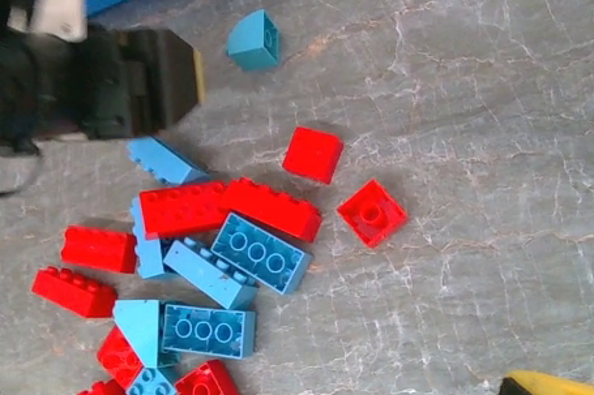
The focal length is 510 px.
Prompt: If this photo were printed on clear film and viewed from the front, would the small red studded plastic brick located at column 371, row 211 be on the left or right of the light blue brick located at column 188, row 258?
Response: Right

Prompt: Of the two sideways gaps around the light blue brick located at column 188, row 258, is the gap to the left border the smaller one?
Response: Yes

